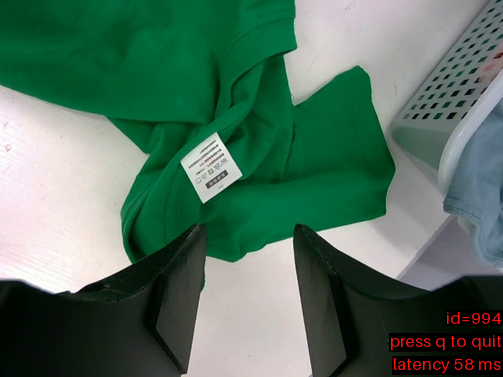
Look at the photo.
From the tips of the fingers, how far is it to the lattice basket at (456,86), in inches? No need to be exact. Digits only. 8
